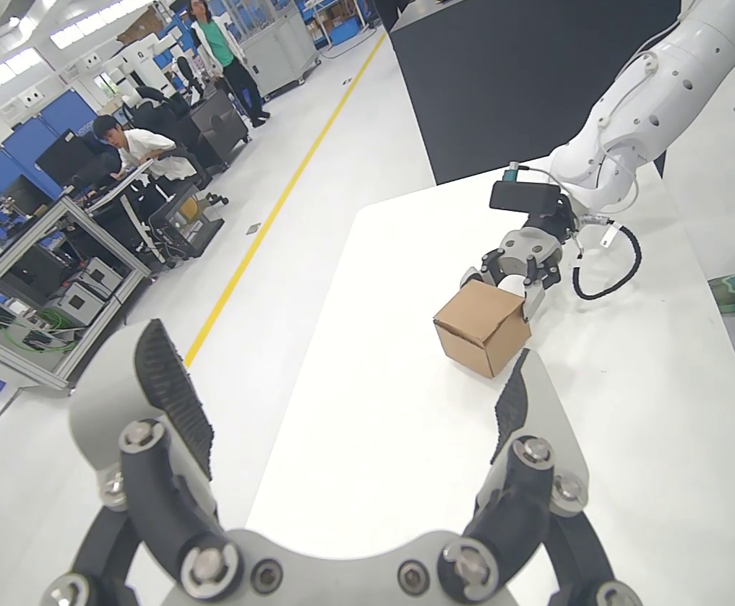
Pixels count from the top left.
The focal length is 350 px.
What distance separates the point at column 289, row 50 from the camera? Round it. Answer: Close to 5.1 meters.
Which is the far one, the point at column 577, row 182 or the point at column 126, row 80? Answer: The point at column 126, row 80, by depth.
How far apart, point to point, are the point at column 285, row 168 and the point at column 109, row 162? Round it. Answer: Close to 1.5 meters.
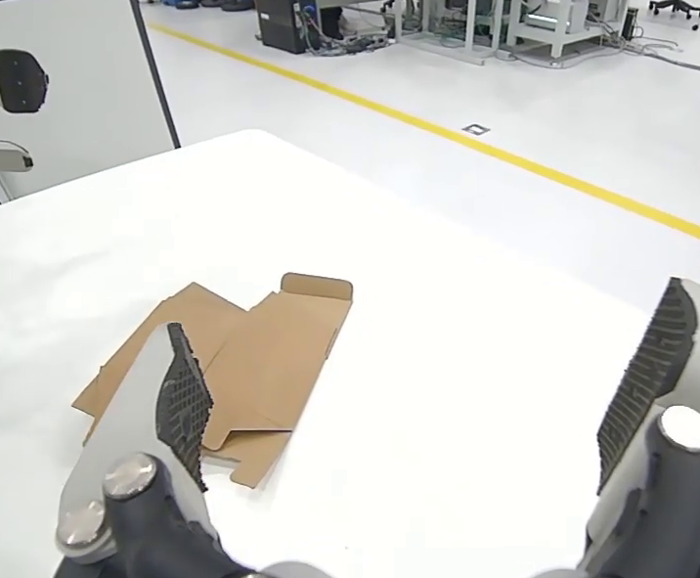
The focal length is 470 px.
What distance separates the point at column 137, row 66 from the camera? Round it. Answer: Close to 1.0 meters.
Which is the far one, the point at column 530, row 50 or the point at column 312, row 333? Answer: The point at column 530, row 50, by depth.
How far apart, point to point, are the point at column 634, row 92 and the point at column 137, row 66? Round it. Answer: Close to 3.0 meters.
